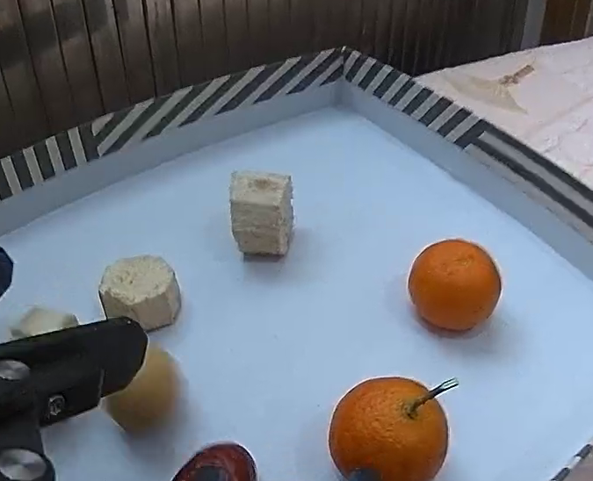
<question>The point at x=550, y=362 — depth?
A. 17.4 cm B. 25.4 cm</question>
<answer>A. 17.4 cm</answer>
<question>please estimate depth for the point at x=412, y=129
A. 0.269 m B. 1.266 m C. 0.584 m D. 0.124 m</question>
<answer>A. 0.269 m</answer>
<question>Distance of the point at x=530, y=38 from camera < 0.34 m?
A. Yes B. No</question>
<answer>B. No</answer>
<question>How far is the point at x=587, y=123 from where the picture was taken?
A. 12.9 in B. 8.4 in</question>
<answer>A. 12.9 in</answer>
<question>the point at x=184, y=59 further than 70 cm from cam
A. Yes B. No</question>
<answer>B. No</answer>
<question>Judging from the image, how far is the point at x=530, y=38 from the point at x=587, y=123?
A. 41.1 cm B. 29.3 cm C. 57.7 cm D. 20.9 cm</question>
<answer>A. 41.1 cm</answer>
